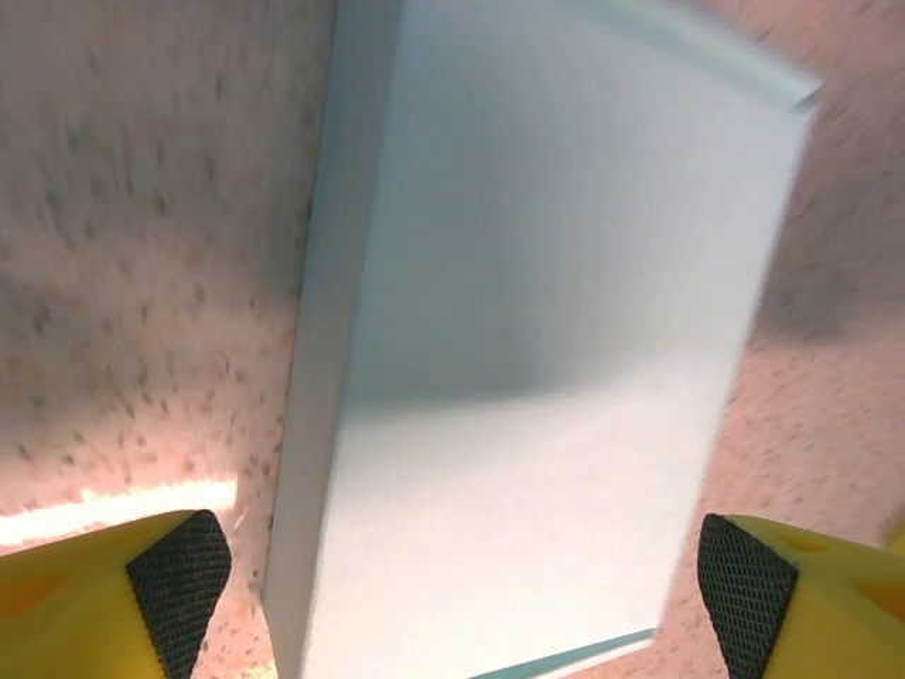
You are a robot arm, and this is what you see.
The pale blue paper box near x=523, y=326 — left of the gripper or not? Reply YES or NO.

NO

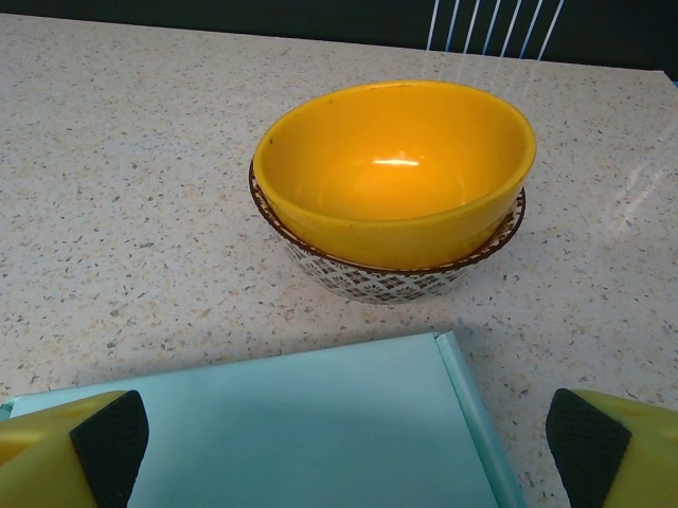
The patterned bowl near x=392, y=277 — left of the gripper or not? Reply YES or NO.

NO

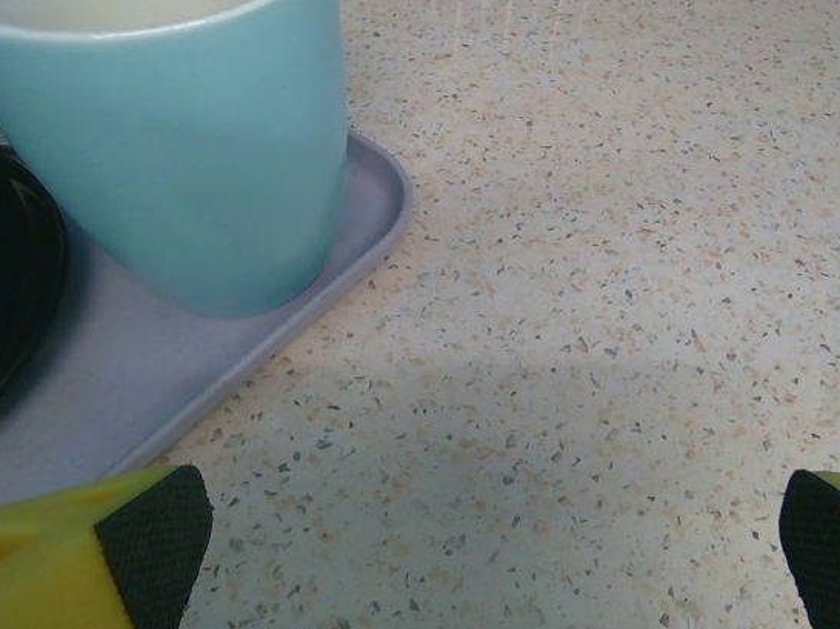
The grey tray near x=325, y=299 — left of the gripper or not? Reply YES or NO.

YES

